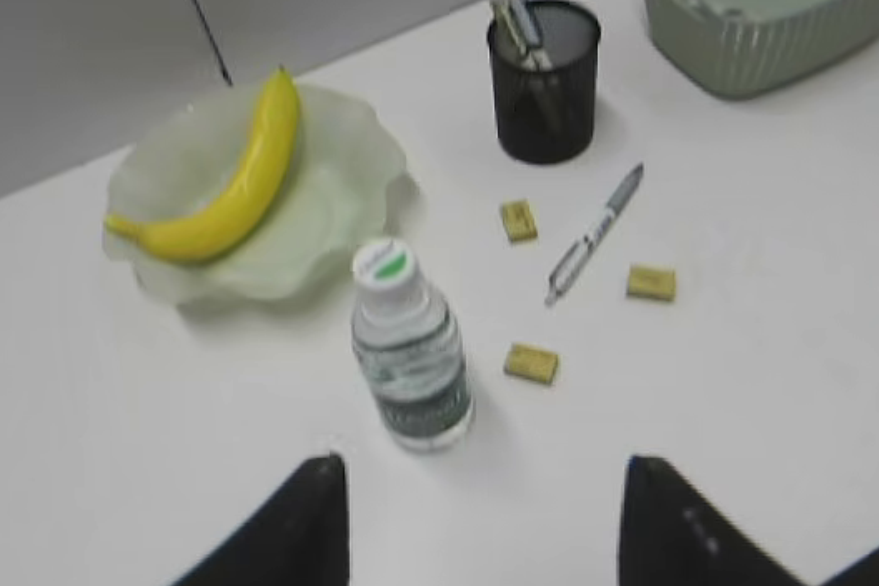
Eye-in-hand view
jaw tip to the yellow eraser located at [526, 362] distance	0.41 m
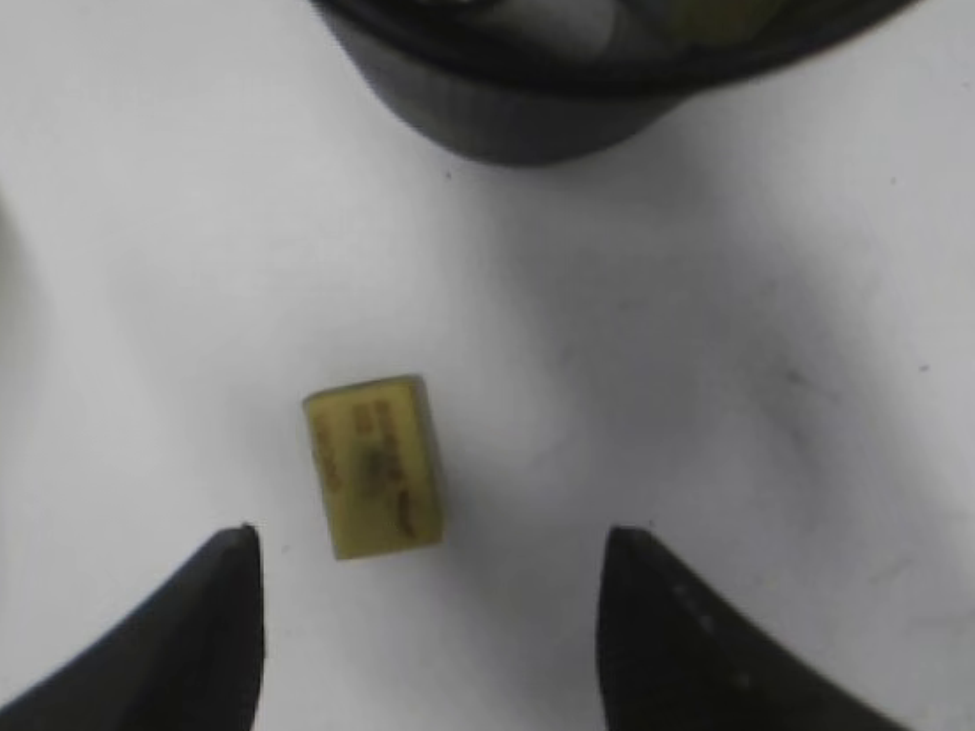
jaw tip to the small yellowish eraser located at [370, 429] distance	0.05 m
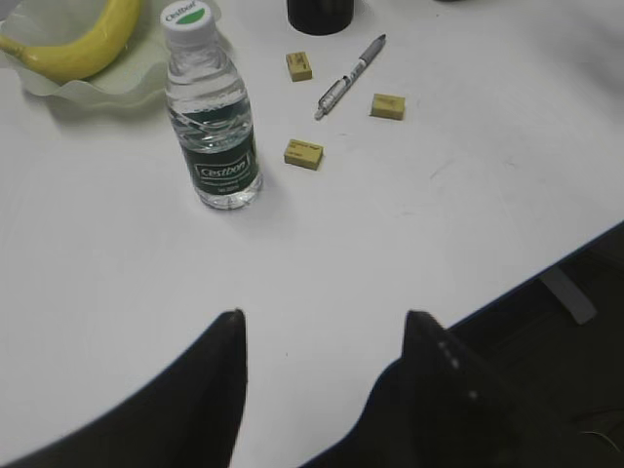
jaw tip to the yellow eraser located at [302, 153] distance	0.33 m
